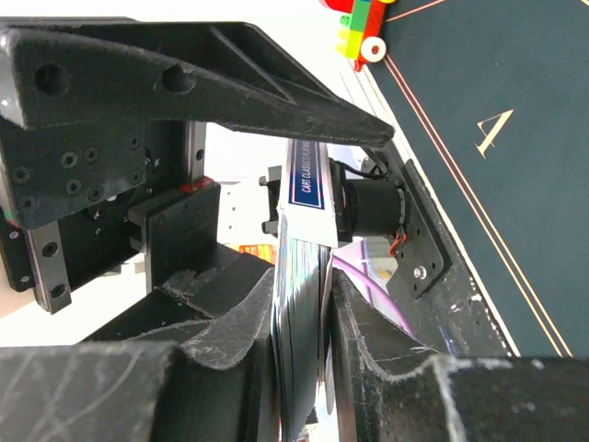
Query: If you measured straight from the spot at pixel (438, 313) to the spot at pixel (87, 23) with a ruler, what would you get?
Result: 36.2 cm
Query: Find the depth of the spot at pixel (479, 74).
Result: 32.8 cm
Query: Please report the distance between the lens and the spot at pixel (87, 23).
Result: 11.3 cm
